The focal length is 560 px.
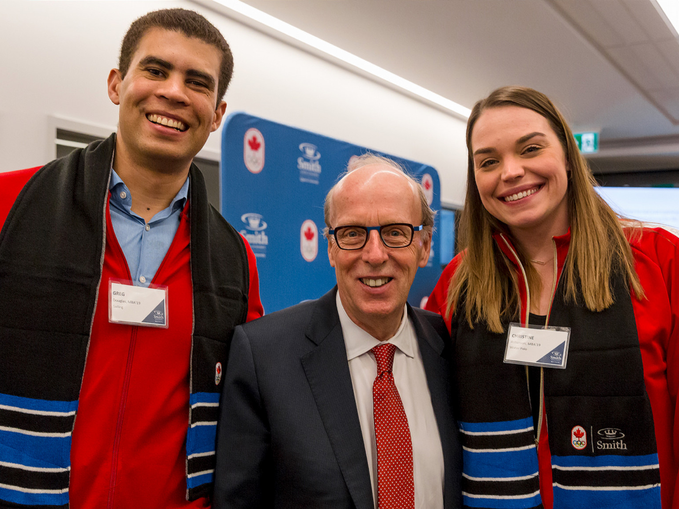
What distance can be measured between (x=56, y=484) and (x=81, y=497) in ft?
0.29

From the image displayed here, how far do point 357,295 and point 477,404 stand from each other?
0.47 metres

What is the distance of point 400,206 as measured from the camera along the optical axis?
162cm

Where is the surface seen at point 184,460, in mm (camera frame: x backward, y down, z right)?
(-1475, 546, -410)

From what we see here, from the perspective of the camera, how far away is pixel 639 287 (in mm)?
1608

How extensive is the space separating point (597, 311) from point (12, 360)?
1.54m

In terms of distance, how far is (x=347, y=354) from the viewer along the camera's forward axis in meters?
1.59

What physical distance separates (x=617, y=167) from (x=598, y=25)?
5.85 m

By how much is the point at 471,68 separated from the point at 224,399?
545 centimetres

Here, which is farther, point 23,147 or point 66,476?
point 23,147

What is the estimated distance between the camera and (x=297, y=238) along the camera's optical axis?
3255mm

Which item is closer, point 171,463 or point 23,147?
point 171,463

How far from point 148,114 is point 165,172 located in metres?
0.16

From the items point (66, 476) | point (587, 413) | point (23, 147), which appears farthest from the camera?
point (23, 147)

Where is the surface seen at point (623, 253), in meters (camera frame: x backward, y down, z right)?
(-1.66, 0.00, 0.83)

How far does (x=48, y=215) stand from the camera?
139 cm

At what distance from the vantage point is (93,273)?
54.0 inches

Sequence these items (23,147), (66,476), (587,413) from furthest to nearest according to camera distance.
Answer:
(23,147)
(587,413)
(66,476)

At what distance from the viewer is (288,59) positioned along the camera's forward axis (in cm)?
550

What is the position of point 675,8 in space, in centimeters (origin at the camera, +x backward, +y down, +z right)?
(-478, -207, 282)

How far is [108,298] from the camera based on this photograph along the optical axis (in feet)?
4.58

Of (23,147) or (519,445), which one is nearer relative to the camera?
(519,445)

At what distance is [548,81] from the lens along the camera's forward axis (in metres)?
6.39
